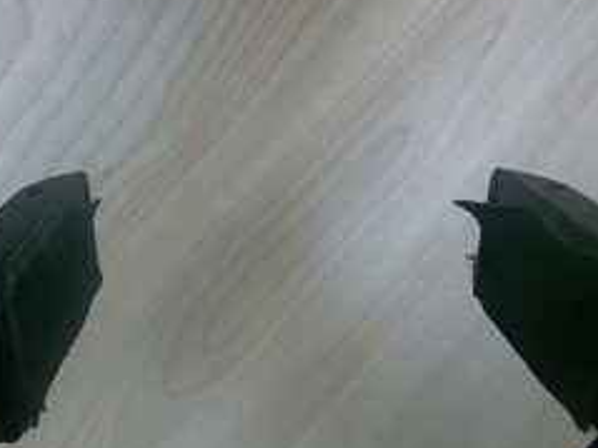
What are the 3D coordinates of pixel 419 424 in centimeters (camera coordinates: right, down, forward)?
(4.3, 7.2, 19.9)

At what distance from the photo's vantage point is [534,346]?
9.3cm

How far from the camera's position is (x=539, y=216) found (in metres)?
0.092

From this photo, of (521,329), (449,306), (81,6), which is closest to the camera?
(521,329)

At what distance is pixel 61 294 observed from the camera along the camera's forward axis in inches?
3.39

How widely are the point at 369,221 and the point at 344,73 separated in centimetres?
5.2

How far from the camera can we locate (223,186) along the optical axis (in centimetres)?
18.6

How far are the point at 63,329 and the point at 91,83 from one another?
118 millimetres

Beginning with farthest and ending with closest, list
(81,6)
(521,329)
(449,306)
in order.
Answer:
(449,306) → (81,6) → (521,329)

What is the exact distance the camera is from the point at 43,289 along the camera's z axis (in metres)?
0.079

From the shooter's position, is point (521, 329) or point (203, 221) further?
point (203, 221)

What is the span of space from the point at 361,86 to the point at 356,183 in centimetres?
3.4

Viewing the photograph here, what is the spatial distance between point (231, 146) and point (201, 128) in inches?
0.47

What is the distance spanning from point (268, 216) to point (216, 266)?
25mm

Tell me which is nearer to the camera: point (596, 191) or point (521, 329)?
point (521, 329)

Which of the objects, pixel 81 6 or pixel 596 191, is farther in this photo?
pixel 596 191

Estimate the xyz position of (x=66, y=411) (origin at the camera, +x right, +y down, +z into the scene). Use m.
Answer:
(-0.083, 0.067, 0.186)

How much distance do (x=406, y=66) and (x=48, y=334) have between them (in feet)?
0.495

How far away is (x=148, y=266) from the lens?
0.609ft

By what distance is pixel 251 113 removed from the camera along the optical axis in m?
0.186

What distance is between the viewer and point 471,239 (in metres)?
0.197

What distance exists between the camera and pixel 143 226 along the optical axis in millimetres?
184

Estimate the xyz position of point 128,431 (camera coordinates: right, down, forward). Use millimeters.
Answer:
(-61, 74, 189)
